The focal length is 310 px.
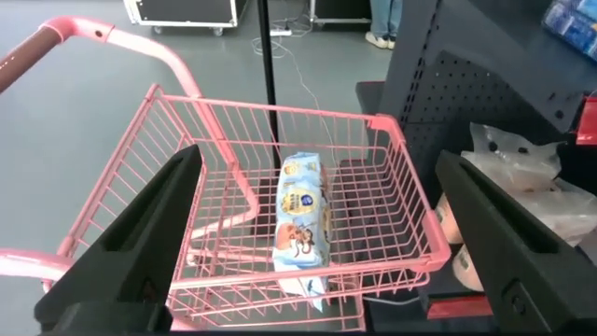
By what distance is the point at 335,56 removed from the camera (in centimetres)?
216.1

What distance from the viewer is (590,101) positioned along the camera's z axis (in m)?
0.256

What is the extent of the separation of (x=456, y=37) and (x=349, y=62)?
1.783 m

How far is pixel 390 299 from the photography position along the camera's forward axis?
905 mm

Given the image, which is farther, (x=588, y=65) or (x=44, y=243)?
(x=44, y=243)

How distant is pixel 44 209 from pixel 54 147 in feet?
1.298

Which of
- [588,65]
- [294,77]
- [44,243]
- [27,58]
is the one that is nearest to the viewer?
[588,65]

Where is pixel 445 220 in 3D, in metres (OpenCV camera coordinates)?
(0.297, 0.089, 0.604)

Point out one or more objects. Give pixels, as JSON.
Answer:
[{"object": "pink wire cart", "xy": [93, 28]}]

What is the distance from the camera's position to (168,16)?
2177 millimetres

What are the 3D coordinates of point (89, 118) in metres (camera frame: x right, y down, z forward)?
(-1.168, -0.328, 1.740)

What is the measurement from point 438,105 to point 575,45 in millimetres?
289

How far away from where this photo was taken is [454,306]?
556 mm

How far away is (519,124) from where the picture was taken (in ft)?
2.111

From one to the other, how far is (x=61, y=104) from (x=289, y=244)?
2010mm

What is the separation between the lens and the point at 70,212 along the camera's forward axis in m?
1.356

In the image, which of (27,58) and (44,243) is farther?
(44,243)

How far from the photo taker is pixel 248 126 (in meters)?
1.650
